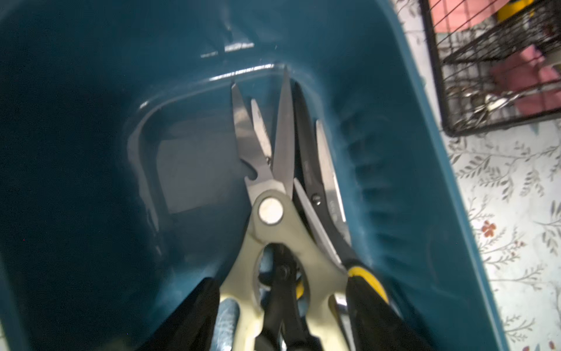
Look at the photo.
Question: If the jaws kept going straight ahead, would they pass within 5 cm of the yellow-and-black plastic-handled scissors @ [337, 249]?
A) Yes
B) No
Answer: A

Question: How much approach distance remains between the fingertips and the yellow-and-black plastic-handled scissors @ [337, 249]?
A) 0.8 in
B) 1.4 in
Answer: A

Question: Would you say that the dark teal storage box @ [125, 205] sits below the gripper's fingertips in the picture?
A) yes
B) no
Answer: B

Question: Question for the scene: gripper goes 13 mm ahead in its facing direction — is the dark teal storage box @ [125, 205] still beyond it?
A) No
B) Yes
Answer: B

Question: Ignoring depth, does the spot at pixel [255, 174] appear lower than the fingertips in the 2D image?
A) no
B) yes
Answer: A

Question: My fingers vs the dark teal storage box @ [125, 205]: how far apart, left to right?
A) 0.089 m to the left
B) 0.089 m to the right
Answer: A

